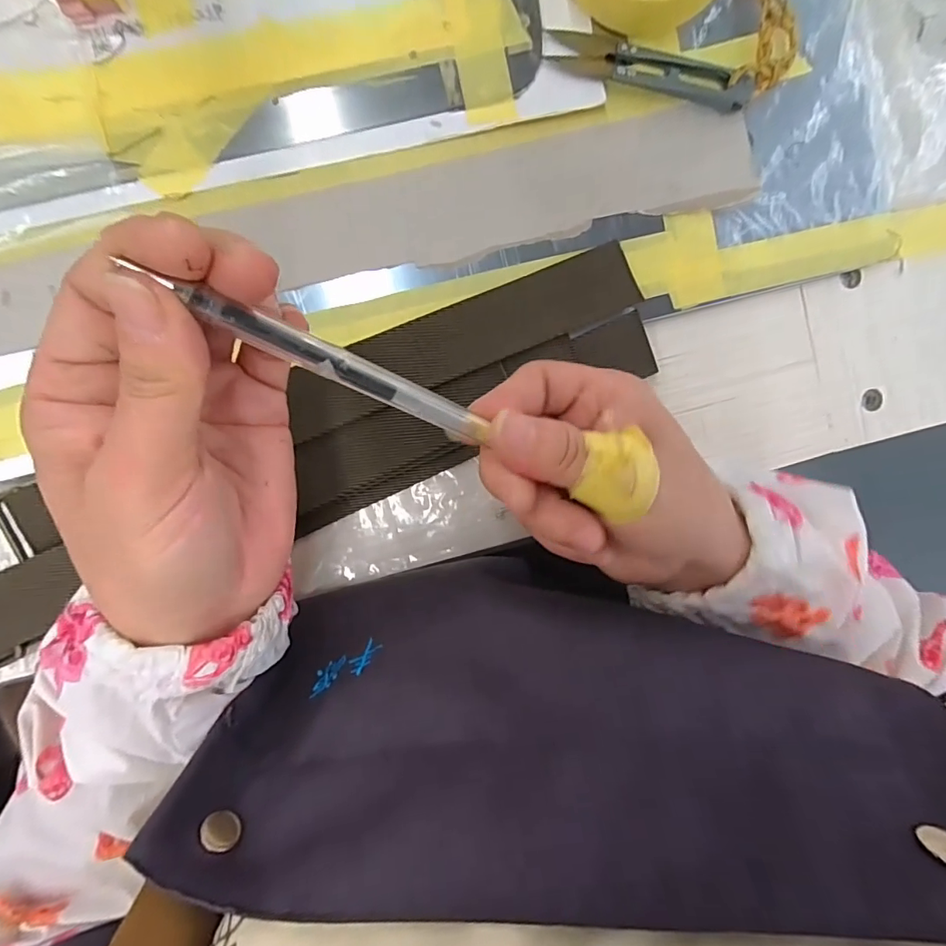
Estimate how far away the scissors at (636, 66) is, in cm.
23.6
